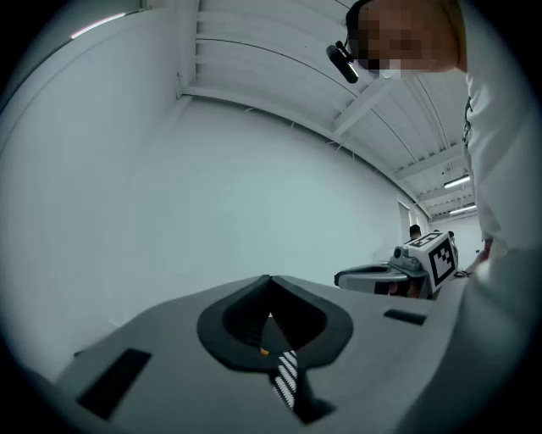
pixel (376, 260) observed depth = 4.6 feet
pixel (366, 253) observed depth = 4.8 feet
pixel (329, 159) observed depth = 5.2 feet
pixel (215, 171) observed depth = 3.4 feet
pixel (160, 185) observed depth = 2.7 feet
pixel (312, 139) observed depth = 5.1 feet
